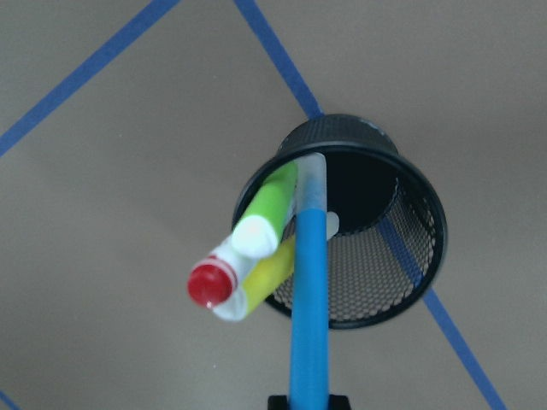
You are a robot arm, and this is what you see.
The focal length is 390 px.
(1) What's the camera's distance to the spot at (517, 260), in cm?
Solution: 25.7cm
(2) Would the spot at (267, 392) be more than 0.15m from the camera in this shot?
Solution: Yes
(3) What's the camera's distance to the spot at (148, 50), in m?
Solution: 0.244m
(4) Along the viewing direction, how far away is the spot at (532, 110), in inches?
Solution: 8.8in
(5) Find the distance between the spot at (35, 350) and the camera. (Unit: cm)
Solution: 35.2cm
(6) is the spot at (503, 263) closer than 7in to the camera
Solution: No
